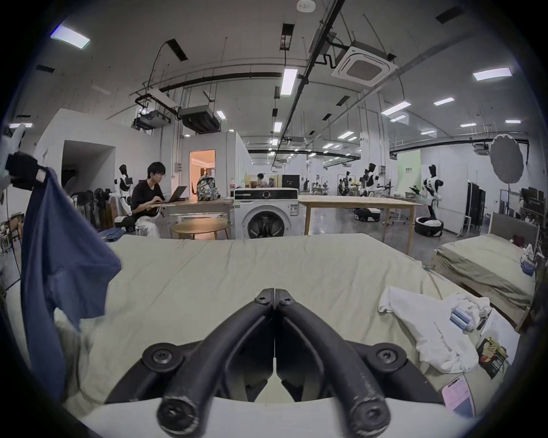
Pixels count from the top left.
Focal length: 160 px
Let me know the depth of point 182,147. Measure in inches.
222.3in

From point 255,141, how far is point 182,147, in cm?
410.6cm

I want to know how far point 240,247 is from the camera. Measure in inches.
31.9in

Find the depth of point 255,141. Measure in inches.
328.3in

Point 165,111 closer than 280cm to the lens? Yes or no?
no

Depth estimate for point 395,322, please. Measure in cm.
27.7cm

